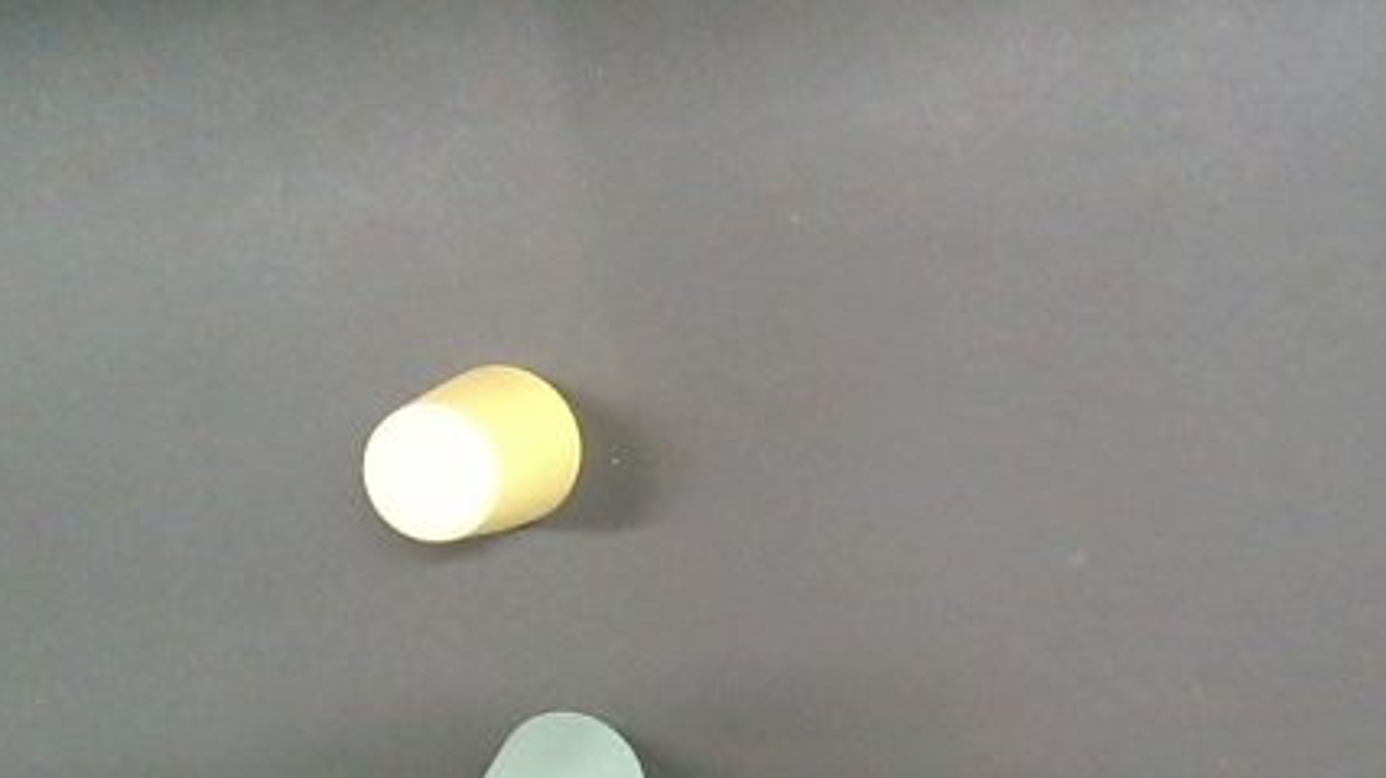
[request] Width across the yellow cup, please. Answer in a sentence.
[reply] Edge to edge, the yellow cup spans 2.6 inches.
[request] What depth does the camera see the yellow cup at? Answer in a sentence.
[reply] The yellow cup is at a depth of 20.0 inches.
